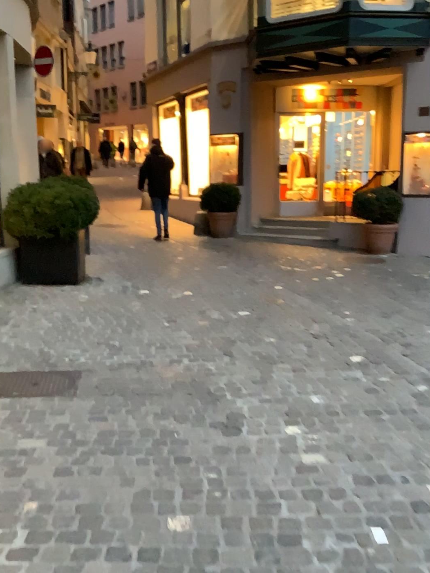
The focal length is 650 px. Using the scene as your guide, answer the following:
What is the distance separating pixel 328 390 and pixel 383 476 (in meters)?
1.11

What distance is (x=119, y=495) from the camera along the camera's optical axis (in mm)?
2603

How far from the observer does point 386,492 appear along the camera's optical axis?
8.69 feet

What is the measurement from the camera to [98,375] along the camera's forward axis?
13.5ft

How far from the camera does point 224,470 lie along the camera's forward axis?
2.84 meters

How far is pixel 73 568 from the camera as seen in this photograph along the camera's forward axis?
2.12 meters

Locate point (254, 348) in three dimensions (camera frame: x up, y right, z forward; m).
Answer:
(-0.45, 0.29, 4.78)

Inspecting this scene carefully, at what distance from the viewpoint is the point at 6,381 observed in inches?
156

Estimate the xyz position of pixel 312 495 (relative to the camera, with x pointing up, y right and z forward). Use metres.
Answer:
(-0.85, 0.40, 2.64)

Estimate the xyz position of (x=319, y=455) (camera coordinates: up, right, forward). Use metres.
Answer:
(-0.78, 0.48, 3.00)

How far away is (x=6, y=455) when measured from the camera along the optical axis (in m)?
2.95

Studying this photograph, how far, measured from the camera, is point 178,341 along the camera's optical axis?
491cm

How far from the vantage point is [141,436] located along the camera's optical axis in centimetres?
317
